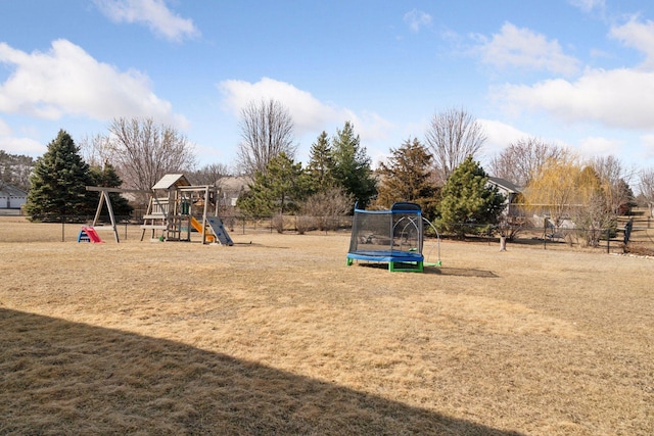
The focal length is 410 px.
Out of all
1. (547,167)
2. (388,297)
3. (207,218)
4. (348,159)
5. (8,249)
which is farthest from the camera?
(348,159)

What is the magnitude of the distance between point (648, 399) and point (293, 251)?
13577 mm

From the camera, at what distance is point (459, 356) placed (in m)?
4.89

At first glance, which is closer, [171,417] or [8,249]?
[171,417]

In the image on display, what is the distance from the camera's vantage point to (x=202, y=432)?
299 centimetres

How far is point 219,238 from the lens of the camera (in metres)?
18.7

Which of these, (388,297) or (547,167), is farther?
(547,167)

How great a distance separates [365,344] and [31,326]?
434 centimetres

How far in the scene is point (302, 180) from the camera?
36719 millimetres

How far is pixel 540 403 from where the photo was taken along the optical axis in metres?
3.73

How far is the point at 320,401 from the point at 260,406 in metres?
0.52

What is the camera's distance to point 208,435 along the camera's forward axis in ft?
9.70

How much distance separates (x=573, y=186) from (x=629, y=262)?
14580 millimetres

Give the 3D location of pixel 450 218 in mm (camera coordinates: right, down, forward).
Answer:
(8080, 0, 26891)

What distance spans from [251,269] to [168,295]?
3807mm

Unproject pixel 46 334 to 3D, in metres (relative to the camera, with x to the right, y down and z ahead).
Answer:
(-3.45, 1.43, 5.05)

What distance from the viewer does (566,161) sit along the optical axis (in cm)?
2930

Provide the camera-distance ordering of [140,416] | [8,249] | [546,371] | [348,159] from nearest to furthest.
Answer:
[140,416], [546,371], [8,249], [348,159]

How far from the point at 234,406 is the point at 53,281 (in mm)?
6790

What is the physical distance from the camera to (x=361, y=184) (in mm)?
42562

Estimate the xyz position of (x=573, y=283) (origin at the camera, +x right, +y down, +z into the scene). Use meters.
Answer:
(6.43, 1.70, 10.68)

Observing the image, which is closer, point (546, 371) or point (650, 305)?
point (546, 371)

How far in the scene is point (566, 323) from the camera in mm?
6645
